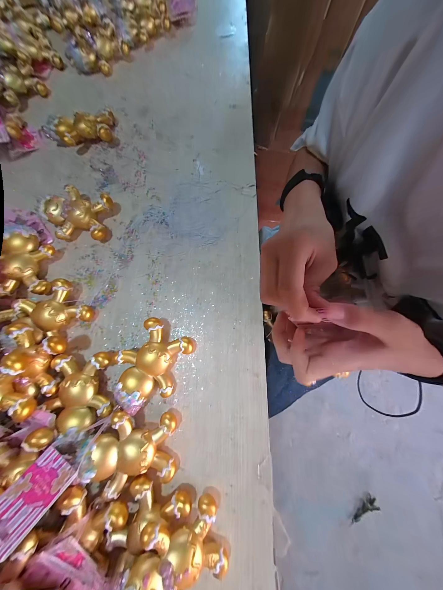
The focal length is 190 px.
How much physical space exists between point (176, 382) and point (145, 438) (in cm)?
6.6

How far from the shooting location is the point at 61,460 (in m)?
0.19

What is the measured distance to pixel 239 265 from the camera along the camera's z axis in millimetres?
287

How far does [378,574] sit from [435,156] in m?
1.43

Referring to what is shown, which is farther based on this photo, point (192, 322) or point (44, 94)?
point (44, 94)

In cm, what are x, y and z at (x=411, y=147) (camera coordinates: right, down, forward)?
(16.2, -12.6, 16.1)

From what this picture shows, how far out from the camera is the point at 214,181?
322mm

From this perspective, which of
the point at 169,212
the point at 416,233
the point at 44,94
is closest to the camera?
the point at 416,233

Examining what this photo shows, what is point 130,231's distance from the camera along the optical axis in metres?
0.30

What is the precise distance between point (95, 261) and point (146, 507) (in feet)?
1.05

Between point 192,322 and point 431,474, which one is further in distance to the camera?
point 431,474

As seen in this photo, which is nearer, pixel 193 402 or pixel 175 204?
pixel 193 402

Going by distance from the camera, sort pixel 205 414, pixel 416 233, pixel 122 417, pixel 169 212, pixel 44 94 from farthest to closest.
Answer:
1. pixel 44 94
2. pixel 169 212
3. pixel 205 414
4. pixel 122 417
5. pixel 416 233

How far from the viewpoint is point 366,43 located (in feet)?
0.55

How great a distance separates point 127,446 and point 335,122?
447mm

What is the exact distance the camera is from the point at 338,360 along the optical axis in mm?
161

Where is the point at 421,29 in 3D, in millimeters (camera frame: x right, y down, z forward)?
(134, -178, 126)

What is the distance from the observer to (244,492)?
0.731 ft

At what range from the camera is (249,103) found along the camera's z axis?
37.7 centimetres

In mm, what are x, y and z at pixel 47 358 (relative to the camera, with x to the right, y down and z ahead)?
(-215, 78, 233)

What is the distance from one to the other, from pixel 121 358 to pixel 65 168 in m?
0.36

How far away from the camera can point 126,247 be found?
0.976 feet

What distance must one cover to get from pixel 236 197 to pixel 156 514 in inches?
16.90
